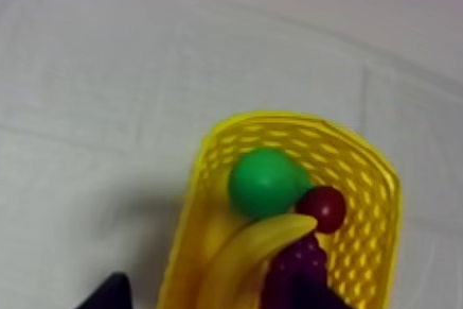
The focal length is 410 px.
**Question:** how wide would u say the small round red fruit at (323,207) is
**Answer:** Something like 1.7 inches.

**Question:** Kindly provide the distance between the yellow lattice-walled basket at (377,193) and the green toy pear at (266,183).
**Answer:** Roughly 3.9 inches in a straight line.

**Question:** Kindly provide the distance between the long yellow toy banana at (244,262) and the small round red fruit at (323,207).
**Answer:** Approximately 3.5 inches.

